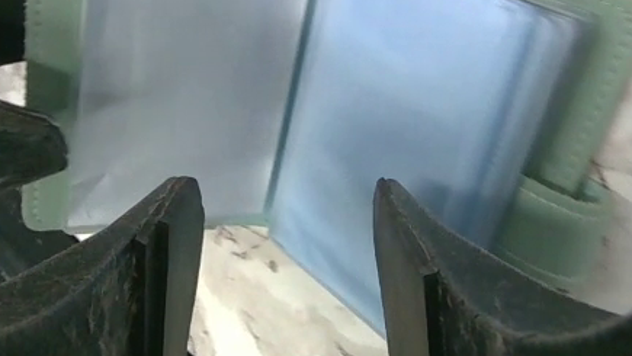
- How far should the hand move laterally to line up with the card holder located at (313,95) in inches?
- right: 0.3 inches
- What's the approach distance from the fingertips to the card holder?
1. 0.5 inches
2. 1.3 inches
3. 0.3 inches
4. 0.8 inches
- 2.
